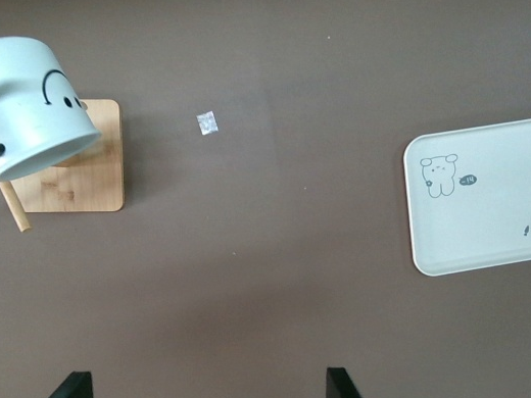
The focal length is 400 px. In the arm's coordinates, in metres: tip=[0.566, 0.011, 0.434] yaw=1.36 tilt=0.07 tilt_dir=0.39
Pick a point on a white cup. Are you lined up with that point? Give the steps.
White cup: at (23, 107)
Where the gripper would land: (219, 228)
Error right in the picture ≈ -0.137 m
Error up in the picture ≈ 0.135 m
Picture right, in the arm's axes = (cos(yaw), sin(yaw)) = (cos(1.36), sin(1.36)) = (0.209, 0.978)
Picture up, in the arm's axes = (-sin(yaw), cos(yaw)) = (-0.978, 0.209)
Move = error right * picture right + error up * picture up = -0.137 * (0.209, 0.978) + 0.135 * (-0.978, 0.209) = (-0.161, -0.106) m
Goal = tip + move = (0.566, 0.011) + (-0.161, -0.106) = (0.405, -0.095) m
Length of the move = sqrt((-0.161)^2 + (-0.106)^2) = 0.193 m
Lined up (within 0.02 m)? 0.193 >= 0.02, so no
